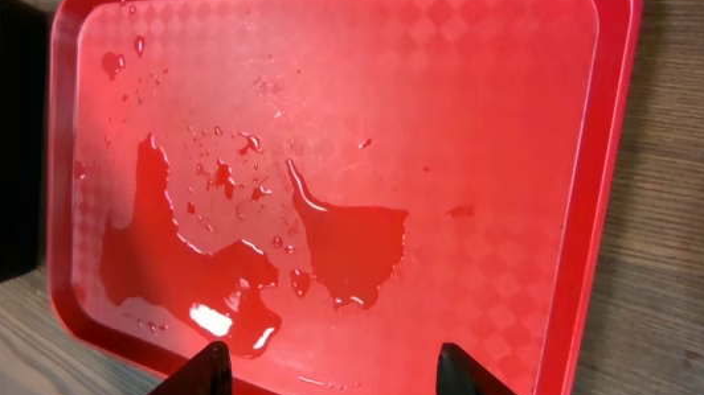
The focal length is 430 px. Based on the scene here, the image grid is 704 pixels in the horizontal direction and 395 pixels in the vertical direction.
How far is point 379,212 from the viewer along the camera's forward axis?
0.255m

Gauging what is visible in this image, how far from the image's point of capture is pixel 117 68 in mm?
332

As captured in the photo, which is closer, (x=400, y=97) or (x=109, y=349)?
(x=400, y=97)

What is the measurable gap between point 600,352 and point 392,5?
21.4cm

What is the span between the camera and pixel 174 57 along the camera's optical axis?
12.19 inches

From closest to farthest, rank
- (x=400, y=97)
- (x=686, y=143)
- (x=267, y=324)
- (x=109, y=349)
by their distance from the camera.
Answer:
(x=686, y=143) < (x=400, y=97) < (x=267, y=324) < (x=109, y=349)

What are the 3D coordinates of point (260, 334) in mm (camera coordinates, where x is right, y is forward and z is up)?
(-64, 293, -95)

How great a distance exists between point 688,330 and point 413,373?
13.7 centimetres

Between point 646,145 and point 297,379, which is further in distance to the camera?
point 297,379

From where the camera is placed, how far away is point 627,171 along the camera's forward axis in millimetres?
210

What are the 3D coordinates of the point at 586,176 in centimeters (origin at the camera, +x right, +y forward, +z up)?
(11.4, 21.2, 1.0)

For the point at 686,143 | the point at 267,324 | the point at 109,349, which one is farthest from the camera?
the point at 109,349

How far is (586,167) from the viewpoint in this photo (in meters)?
0.212

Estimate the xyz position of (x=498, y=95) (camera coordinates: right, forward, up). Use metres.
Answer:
(0.076, 0.227, 0.053)

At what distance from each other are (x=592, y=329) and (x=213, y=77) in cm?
27.6

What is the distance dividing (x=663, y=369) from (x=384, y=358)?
0.140 metres

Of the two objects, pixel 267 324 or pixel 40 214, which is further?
pixel 40 214

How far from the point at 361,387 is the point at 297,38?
8.77 inches

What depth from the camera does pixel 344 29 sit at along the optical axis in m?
0.258

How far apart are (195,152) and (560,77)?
23.6 centimetres

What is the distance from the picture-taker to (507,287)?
23.1 cm

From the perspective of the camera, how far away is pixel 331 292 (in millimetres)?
270

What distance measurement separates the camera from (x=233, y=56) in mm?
290
